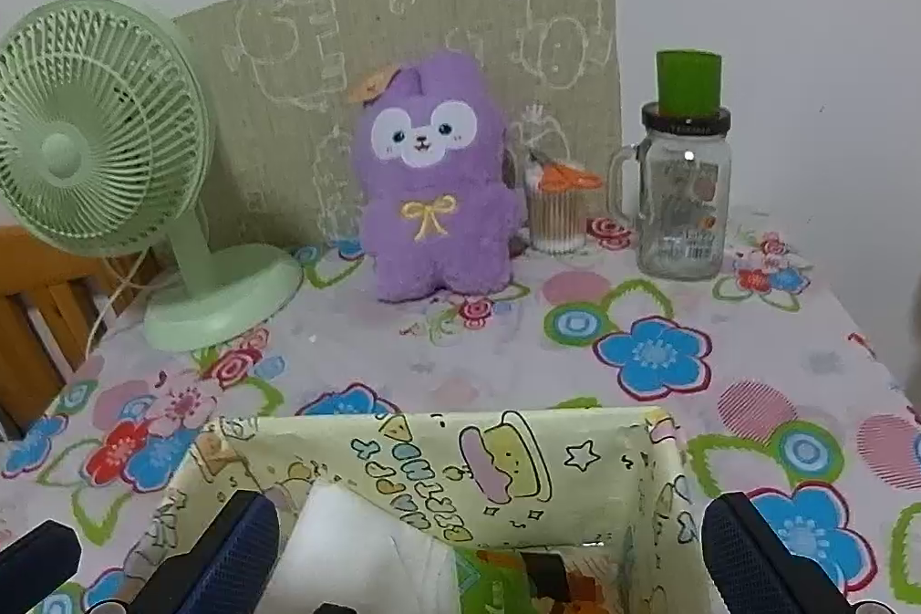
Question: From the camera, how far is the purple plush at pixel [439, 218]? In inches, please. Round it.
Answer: 17 inches.

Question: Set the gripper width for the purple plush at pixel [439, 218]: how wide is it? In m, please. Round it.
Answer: 0.12 meters.

